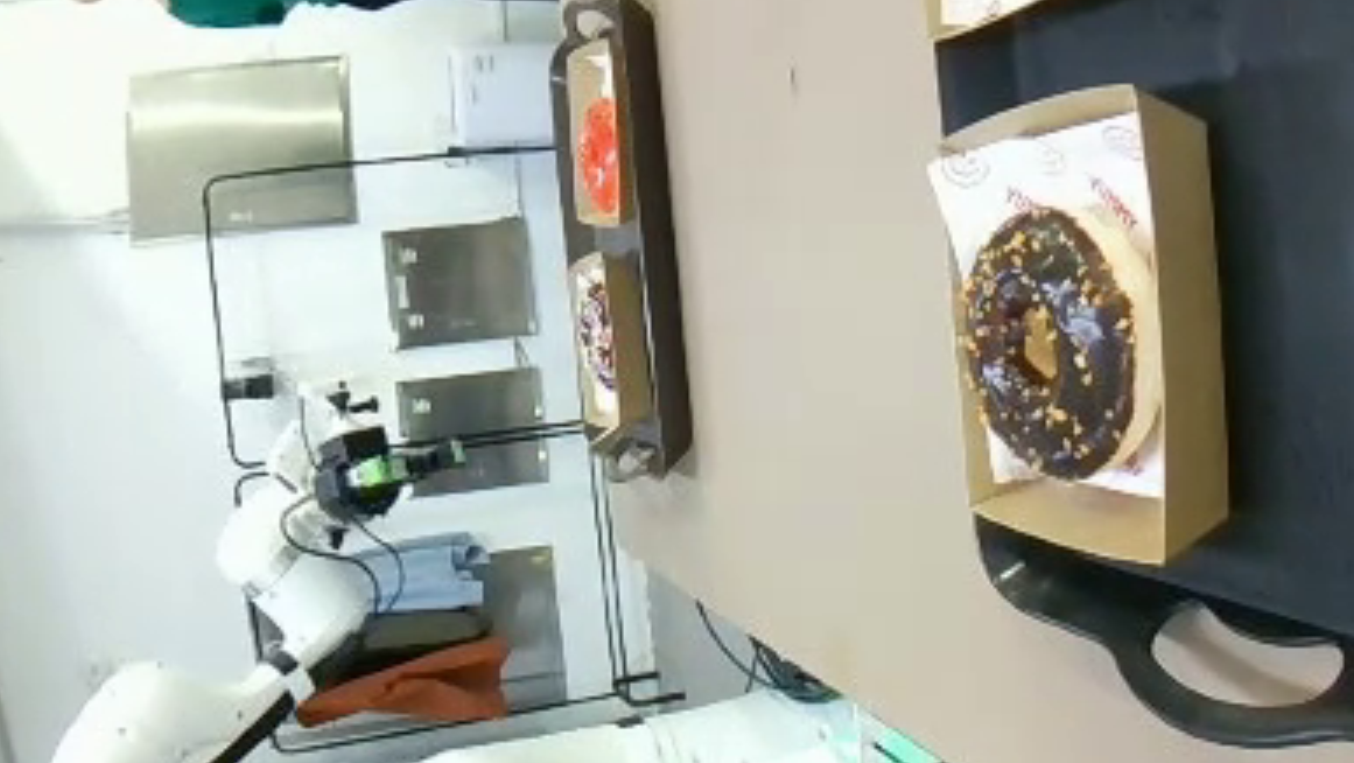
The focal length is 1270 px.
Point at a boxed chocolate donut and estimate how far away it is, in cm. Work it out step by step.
Position in the image: (1075, 201)
Edges: (1061, 96), (1115, 555)
Size in the image = √((1115 - 1061)² + (555 - 96)²) = 462 px
Physical size ≈ 14.8 cm
Distance from the camera = focal length · physical size / size in the image = 1270 · 14.8 / 462 = 40.7 cm
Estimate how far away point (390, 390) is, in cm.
425.0
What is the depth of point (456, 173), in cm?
422.4
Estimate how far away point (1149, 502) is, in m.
0.372
